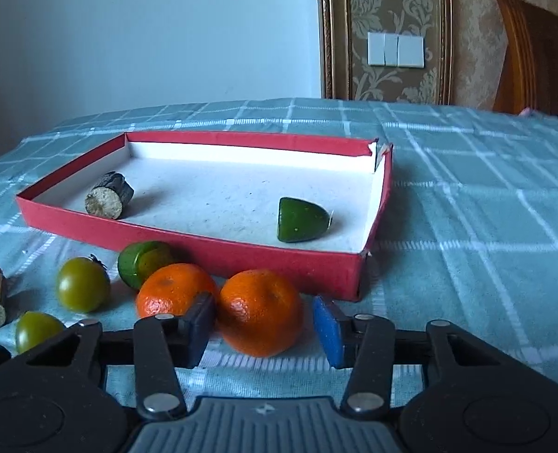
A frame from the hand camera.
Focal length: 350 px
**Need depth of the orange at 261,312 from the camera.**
~154 mm

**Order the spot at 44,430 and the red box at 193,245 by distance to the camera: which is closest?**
the spot at 44,430

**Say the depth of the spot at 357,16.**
~765 mm

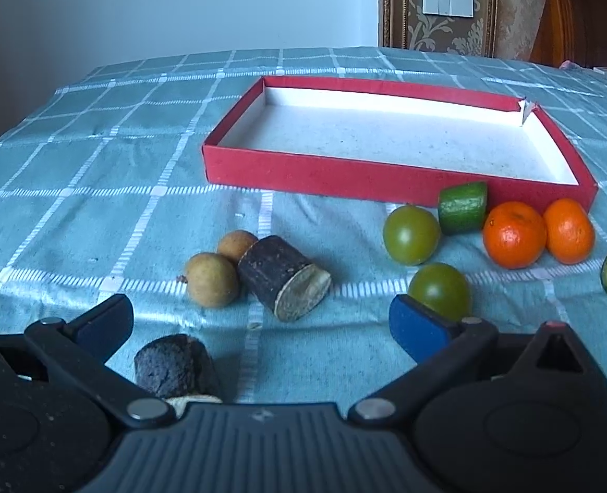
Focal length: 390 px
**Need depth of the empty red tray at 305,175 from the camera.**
~275 mm

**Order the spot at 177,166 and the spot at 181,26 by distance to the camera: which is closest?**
the spot at 177,166

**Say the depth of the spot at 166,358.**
~144 mm

